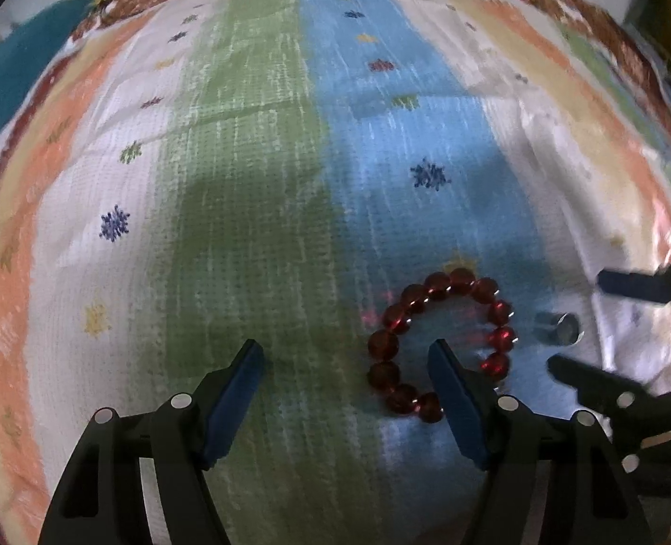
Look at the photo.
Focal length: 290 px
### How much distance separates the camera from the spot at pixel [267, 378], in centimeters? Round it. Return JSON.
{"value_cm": 11}

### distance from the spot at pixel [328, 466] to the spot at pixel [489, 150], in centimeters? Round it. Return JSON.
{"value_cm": 20}

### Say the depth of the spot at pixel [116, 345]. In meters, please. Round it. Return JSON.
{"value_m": 0.11}

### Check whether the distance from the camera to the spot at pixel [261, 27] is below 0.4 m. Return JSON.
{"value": true}

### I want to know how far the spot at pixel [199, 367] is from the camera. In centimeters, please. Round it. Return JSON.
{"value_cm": 11}

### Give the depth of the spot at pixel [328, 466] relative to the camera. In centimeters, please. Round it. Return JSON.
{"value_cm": 10}

